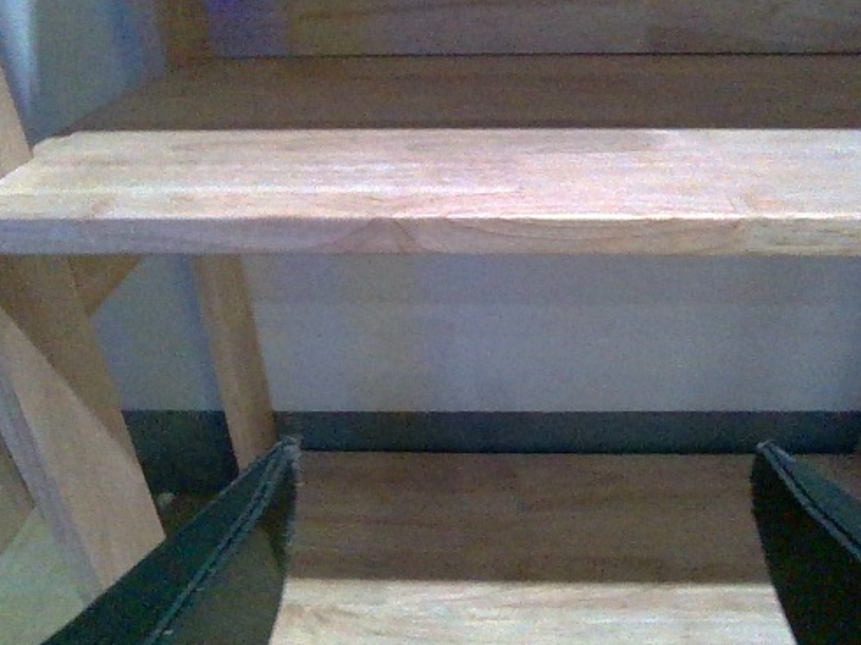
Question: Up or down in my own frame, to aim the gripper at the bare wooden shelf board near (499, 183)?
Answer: For pointing at the bare wooden shelf board near (499, 183), the required vertical shift in gripper coordinates is down.

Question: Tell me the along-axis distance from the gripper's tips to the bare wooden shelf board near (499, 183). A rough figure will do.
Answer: The bare wooden shelf board near (499, 183) is 21 cm ahead.

